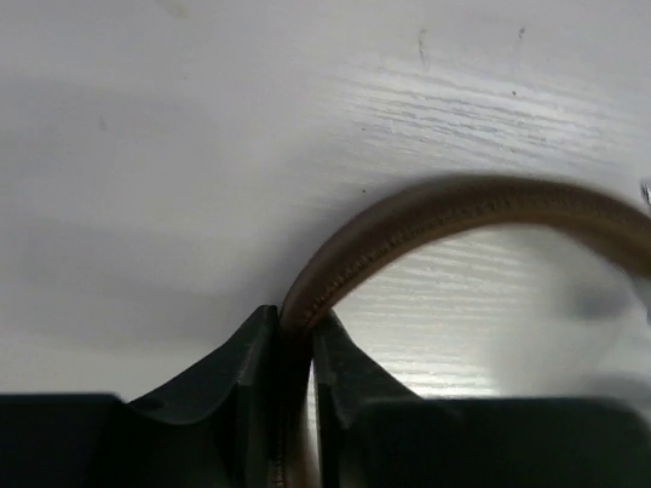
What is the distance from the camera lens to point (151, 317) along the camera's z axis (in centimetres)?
14.6

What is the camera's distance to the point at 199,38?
132mm

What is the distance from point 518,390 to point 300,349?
8.9 centimetres

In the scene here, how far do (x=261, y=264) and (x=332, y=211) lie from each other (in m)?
0.03

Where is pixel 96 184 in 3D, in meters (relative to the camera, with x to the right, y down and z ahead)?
(-0.067, -0.017, 0.136)

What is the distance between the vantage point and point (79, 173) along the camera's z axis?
135mm

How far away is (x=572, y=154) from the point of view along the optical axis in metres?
0.15

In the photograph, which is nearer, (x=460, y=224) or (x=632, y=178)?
(x=460, y=224)

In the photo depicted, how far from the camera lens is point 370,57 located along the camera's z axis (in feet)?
0.46

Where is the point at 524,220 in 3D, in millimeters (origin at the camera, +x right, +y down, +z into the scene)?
(59, -7, 142)

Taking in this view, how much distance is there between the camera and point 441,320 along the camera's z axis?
0.525ft

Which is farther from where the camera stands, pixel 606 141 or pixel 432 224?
pixel 606 141

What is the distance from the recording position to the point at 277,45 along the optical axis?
0.14 m

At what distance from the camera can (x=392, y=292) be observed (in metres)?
0.16

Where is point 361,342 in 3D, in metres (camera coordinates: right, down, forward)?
(0.012, 0.033, 0.158)

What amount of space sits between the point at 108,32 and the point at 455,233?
11.2 centimetres

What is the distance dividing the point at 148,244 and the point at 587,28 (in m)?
0.15

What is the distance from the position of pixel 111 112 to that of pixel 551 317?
0.15 metres

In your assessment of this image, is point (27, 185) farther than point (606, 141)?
No

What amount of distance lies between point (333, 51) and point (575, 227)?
0.09m

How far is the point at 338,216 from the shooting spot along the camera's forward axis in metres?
0.15
